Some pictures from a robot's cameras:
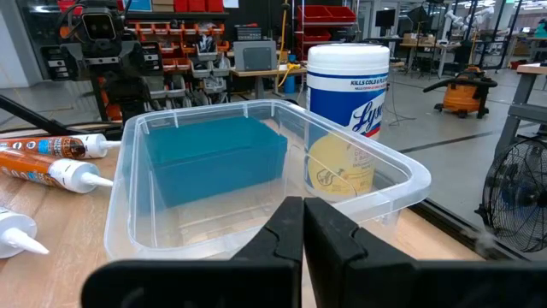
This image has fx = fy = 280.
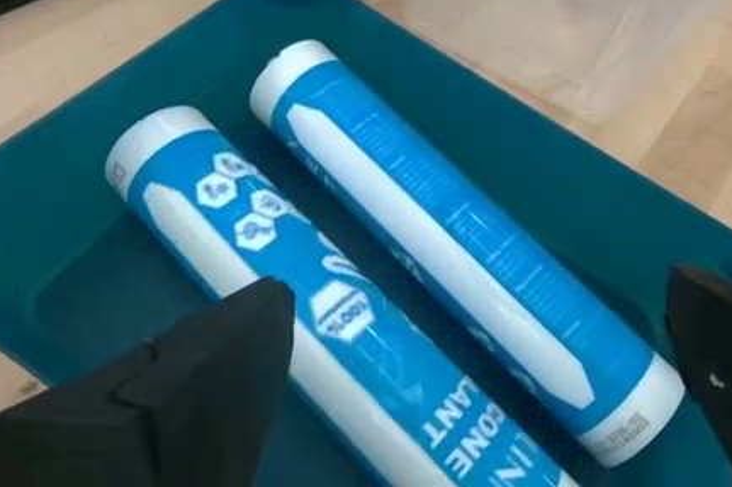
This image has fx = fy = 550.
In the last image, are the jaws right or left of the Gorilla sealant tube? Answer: left
